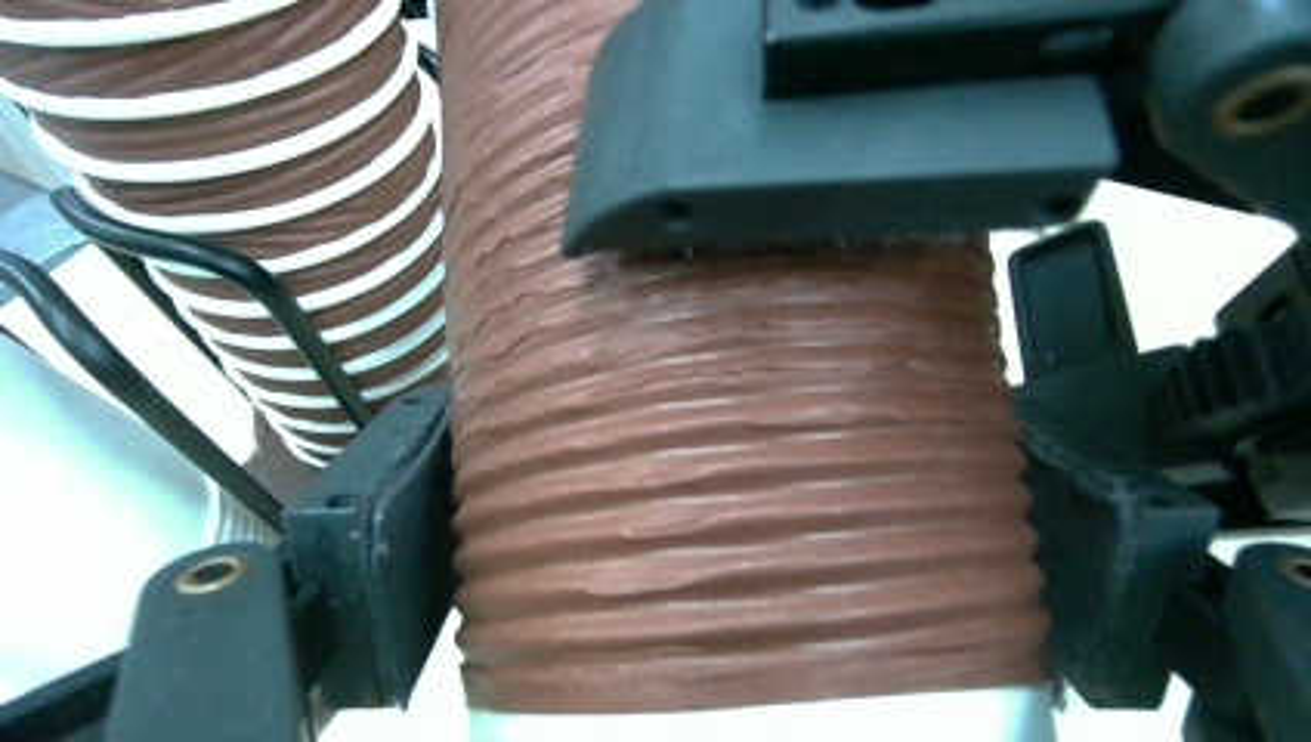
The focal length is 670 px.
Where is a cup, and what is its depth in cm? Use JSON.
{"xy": [728, 527], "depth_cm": 5.3}
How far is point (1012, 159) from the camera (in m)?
0.047
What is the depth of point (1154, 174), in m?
0.065
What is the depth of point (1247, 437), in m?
0.094
